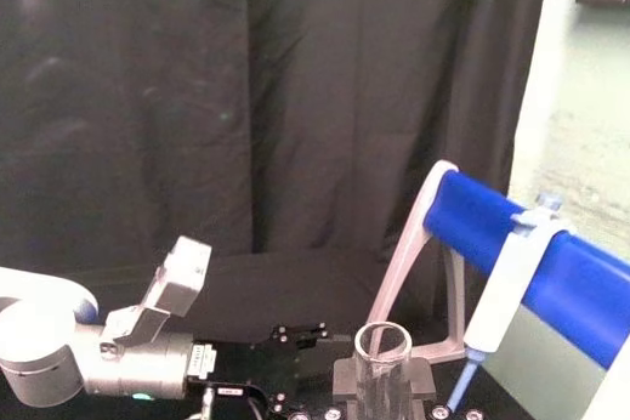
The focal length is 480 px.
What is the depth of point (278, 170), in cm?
83.2
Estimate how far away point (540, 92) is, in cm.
86.1
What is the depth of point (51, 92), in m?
0.66
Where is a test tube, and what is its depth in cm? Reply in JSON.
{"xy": [374, 389], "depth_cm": 14.5}
